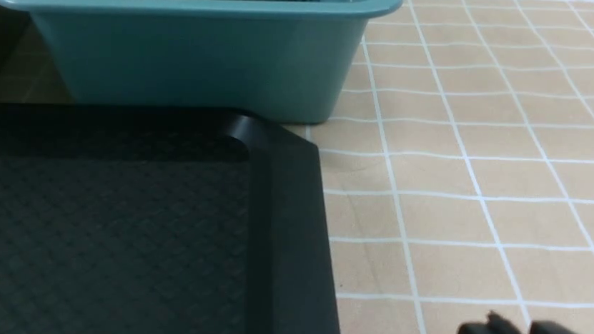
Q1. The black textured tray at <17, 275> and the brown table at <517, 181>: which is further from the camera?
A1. The brown table, I'd say.

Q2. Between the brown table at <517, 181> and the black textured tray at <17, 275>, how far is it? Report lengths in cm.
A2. The distance is about 27.4 centimeters.

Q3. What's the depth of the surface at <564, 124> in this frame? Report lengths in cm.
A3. It's about 43.2 centimeters away.

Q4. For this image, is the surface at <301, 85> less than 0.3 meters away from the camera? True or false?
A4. False.

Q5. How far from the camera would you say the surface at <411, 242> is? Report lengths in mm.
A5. It's 333 millimeters away.

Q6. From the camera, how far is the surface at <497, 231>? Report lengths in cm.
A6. Roughly 34.3 centimeters.

